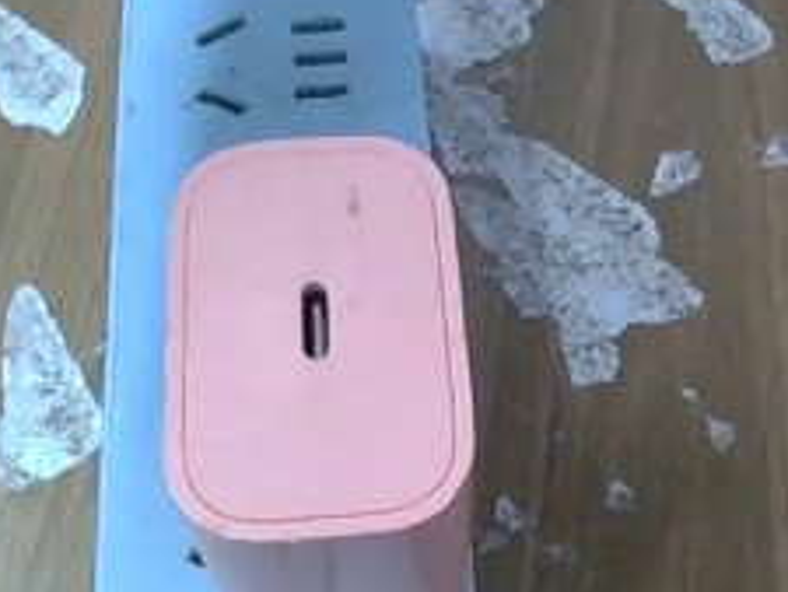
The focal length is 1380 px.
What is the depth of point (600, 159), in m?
0.226
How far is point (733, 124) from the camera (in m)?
0.231
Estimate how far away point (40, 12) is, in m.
0.241
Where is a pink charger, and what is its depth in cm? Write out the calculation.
Pixel: (316, 334)
Edge pixels: (166, 406), (471, 406)
Span in the image = 471 - 166 = 305 px
True span ≈ 2.7 cm
Distance = focal length × true span / span in the image = 1380 × 2.7 / 305 = 12.2 cm
